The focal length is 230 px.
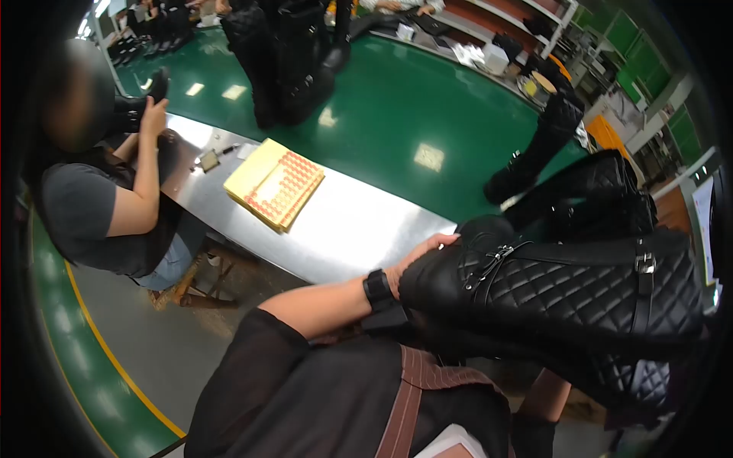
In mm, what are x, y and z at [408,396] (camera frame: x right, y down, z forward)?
(35, 165, 179)

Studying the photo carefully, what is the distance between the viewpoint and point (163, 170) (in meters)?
0.47

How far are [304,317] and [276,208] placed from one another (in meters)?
0.23

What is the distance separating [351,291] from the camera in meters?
0.33

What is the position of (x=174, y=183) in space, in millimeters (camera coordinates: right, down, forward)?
(-547, -116, 466)

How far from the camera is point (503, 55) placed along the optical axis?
765 millimetres

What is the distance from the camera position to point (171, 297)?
1.830ft

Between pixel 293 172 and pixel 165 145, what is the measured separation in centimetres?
52.6

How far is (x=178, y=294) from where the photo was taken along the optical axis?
0.57 m

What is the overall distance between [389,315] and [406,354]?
2.59 inches

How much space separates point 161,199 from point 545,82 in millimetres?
1595

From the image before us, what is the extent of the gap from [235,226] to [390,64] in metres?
1.50

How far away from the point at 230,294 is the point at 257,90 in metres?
1.03

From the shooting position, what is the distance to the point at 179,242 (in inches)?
20.78

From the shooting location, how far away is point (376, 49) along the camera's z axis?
120.5 centimetres

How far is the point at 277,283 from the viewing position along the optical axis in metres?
1.11

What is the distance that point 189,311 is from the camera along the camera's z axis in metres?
0.99

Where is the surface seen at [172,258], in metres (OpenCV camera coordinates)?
(-0.604, 0.101, 0.510)
